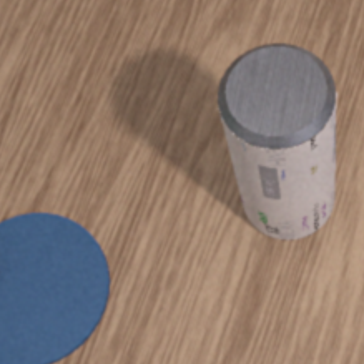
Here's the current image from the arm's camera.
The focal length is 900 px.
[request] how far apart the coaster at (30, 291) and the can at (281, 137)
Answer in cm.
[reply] roughly 19.8cm
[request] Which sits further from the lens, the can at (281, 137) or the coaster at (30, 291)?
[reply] the coaster
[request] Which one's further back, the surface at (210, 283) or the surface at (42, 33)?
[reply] the surface at (42, 33)
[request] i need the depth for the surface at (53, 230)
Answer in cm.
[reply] roughly 52.5cm
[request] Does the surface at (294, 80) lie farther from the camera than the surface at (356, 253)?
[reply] no
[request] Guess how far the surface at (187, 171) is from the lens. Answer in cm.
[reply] roughly 53.1cm
